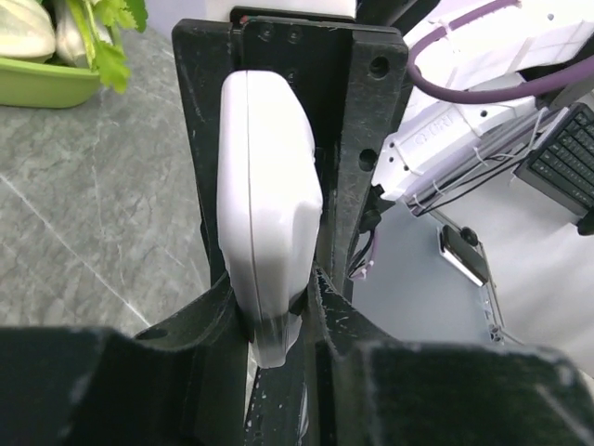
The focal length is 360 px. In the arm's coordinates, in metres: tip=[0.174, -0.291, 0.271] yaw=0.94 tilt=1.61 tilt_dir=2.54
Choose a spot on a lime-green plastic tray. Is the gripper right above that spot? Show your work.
Lime-green plastic tray: pixel (30, 84)
Spot straight below the gripper: (125, 411)
Gap right in the picture ≈ -0.196 m
Gap up in the picture ≈ 0.262 m
Picture right, in the arm's axes = (cos(yaw), sin(yaw)) = (cos(0.94), sin(0.94)) = (0.590, 0.808)
Picture up, in the arm's axes = (-sin(yaw), cos(yaw)) = (-0.808, 0.590)
Move = gap right × picture right + gap up × picture up = -0.196 × (0.590, 0.808) + 0.262 × (-0.808, 0.590) = (-0.327, -0.004) m
Target = tip + move = (0.174, -0.291) + (-0.327, -0.004) = (-0.153, -0.295) m
Distance to move = √((-0.327)² + (-0.004)²) = 0.327 m
Lined up (within 0.02 m)? 0.327 ≥ 0.02, so no
